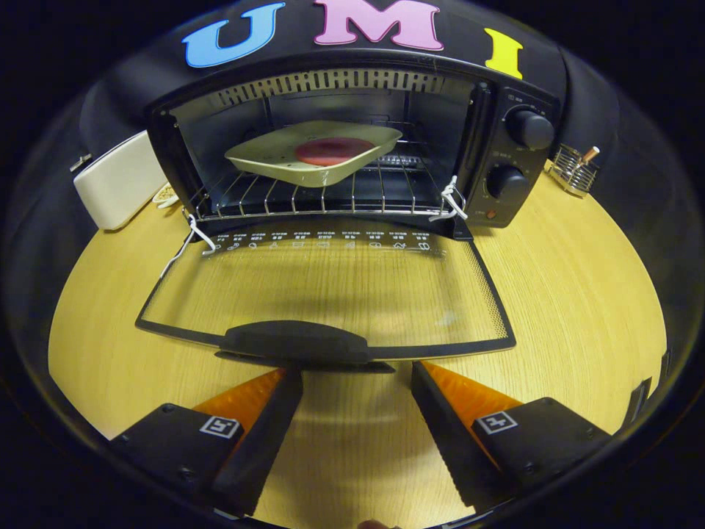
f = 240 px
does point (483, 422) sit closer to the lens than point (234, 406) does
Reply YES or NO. YES
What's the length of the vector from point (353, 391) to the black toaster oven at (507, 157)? 9.5 in
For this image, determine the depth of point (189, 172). 6.9 in
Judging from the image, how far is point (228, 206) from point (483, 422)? 11.2 in
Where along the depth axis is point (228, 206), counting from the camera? 8.9 in
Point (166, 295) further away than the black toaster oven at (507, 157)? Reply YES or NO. YES
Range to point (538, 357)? 5.6 in
